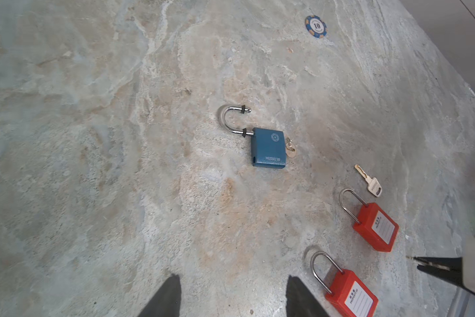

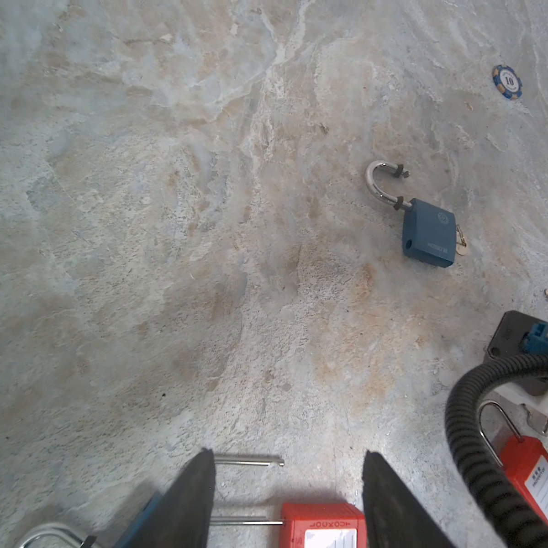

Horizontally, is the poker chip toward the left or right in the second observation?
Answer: Right
